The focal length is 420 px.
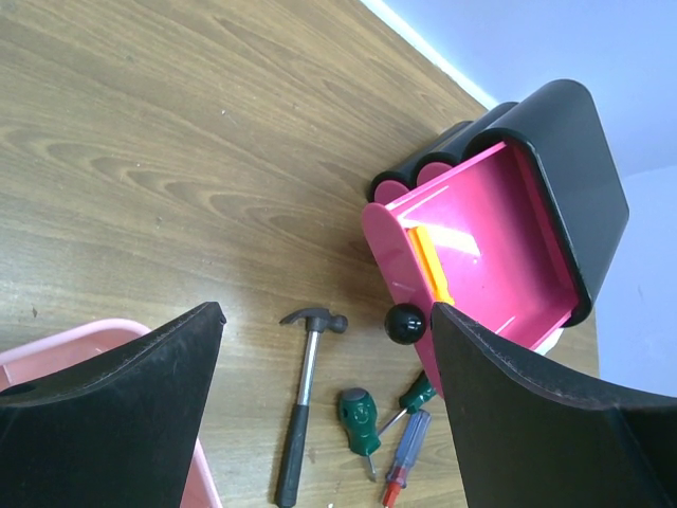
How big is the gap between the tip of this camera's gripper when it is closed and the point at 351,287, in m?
0.28

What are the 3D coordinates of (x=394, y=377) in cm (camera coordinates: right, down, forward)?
(5.7, 12.7, 44.6)

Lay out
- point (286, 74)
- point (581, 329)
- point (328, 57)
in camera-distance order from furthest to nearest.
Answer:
point (581, 329) → point (328, 57) → point (286, 74)

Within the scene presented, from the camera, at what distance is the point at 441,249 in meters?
0.34

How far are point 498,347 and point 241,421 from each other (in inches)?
11.02

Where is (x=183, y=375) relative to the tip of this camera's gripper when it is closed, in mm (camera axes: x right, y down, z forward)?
(-38, 14, -33)

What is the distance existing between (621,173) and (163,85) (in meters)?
0.95

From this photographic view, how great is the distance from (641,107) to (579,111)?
15.94 inches

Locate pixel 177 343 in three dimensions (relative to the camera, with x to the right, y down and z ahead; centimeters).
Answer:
(-4.4, 2.3, 11.2)

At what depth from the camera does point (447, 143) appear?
402 mm

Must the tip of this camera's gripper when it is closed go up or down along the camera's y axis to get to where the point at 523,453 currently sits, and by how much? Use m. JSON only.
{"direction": "down", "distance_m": 0.017}

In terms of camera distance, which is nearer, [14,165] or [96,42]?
[14,165]

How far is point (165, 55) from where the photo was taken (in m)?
0.33

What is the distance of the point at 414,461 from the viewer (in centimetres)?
42.7

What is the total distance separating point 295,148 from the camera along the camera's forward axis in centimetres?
40.3

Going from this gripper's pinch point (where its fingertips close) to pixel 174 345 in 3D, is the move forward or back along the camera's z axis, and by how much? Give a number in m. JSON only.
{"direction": "back", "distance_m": 0.040}

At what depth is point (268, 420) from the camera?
34.4 centimetres

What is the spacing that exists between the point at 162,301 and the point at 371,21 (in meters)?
0.42

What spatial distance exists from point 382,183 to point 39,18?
0.991ft

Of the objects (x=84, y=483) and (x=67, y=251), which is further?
(x=67, y=251)

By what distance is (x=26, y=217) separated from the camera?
257mm

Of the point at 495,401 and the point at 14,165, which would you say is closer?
the point at 495,401

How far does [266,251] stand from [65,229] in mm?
150

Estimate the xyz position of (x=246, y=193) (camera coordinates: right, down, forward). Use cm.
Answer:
(-8.2, -5.7, 36.1)

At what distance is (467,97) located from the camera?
25.10 inches

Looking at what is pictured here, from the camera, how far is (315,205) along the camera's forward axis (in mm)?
410

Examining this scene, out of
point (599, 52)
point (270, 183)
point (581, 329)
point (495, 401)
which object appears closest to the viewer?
point (495, 401)
